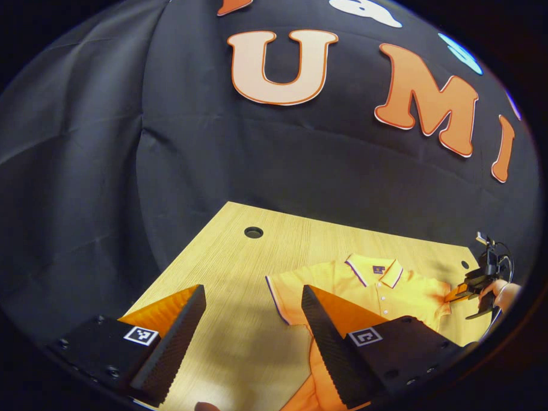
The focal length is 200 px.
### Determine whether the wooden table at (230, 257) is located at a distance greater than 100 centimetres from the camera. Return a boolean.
False

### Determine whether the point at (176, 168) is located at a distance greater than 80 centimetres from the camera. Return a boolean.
False

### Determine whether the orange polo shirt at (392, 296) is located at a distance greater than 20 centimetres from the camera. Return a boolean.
True

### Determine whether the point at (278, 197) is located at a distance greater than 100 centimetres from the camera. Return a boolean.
False

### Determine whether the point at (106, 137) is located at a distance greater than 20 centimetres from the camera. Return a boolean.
True

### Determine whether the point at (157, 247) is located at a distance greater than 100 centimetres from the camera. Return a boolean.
False

